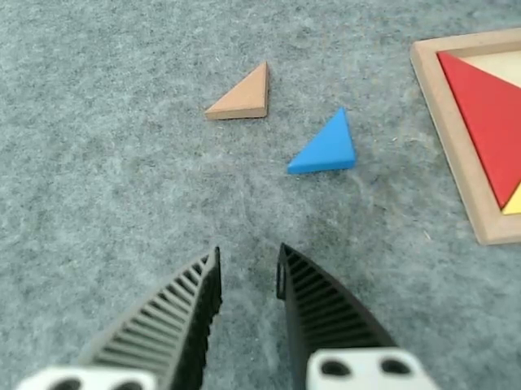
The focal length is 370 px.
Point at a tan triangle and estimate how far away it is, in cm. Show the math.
Position in the image: (245, 101)
Edge pixels: (233, 87), (259, 117)
Size in pixels = √((259 - 233)² + (117 - 87)²) = 40 px
Real size ≈ 2.3 cm
Distance from the camera = focal length × real size / size in pixels = 370 × 2.3 / 40 = 21.3 cm
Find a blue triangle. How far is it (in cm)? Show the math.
Position in the image: (330, 150)
Edge pixels: (313, 138), (345, 168)
Size in pixels = √((345 - 313)² + (168 - 138)²) = 44 px
Real size ≈ 2.3 cm
Distance from the camera = focal length × real size / size in pixels = 370 × 2.3 / 44 = 19.3 cm
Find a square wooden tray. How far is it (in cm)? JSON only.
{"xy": [494, 227], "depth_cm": 16.4}
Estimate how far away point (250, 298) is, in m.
0.166
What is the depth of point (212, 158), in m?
0.201
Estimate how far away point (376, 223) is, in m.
0.176
